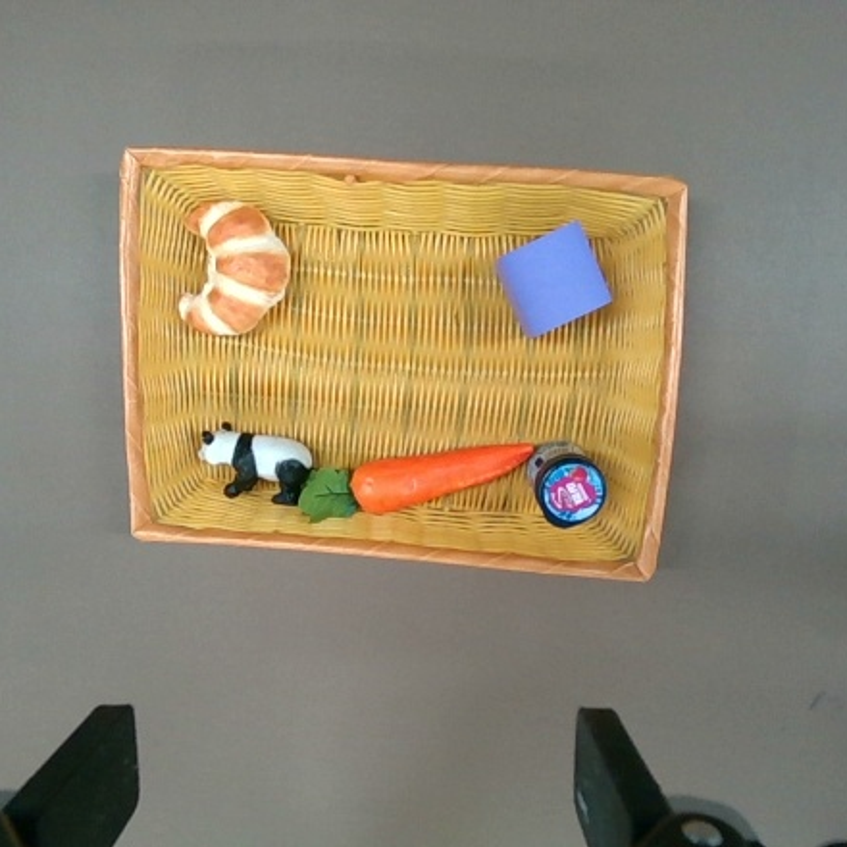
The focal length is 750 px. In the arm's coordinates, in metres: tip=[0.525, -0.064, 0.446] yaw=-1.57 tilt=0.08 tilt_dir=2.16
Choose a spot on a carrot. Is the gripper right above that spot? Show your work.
Carrot: at (385, 486)
Going straight down, the gripper lands at: (423, 480)
Error right in the picture ≈ -0.029 m
Error up in the picture ≈ -0.004 m
Picture right, in the arm's axes = (cos(yaw), sin(yaw)) = (cos(-1.57), sin(-1.57)) = (0.001, -1.000)
Picture up, in the arm's axes = (-sin(yaw), cos(yaw)) = (1.000, 0.001)
Move = error right × picture right + error up × picture up = -0.029 × (0.001, -1.000) + (-0.004) × (1.000, 0.001) = (-0.004, 0.029) m
Goal = tip + move = (0.525, -0.064) + (-0.004, 0.029) = (0.521, -0.035) m
Length of the move = √((-0.004)² + 0.029²) = 0.029 m
Lined up (within 0.02 m)? 0.029 ≥ 0.02, so no
